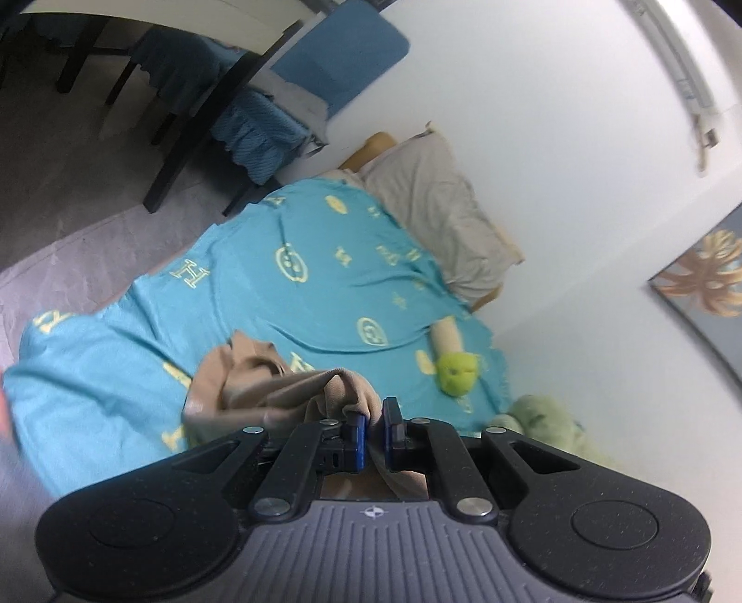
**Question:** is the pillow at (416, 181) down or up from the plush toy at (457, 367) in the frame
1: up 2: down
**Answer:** 1: up

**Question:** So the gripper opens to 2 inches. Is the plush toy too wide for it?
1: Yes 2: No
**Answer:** 1: Yes

